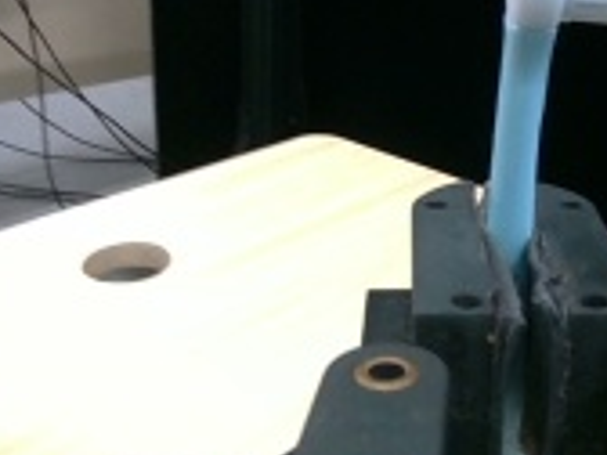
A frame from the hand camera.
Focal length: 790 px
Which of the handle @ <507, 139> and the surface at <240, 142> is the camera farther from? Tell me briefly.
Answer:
The more distant is the surface at <240, 142>.
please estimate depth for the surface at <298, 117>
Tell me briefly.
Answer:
Roughly 153.8 centimetres from the viewpoint.
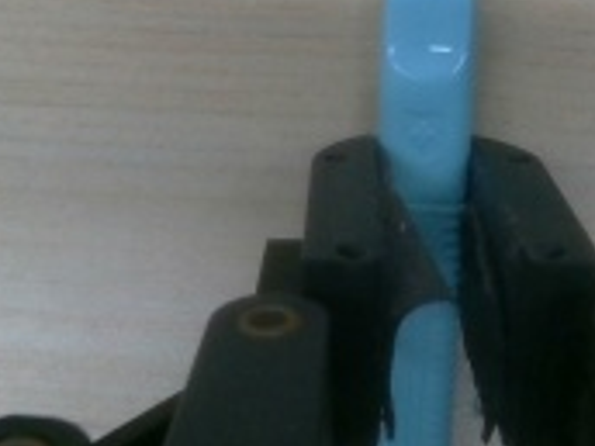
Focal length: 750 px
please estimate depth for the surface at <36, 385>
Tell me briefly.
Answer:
Roughly 13.6 centimetres from the viewpoint.
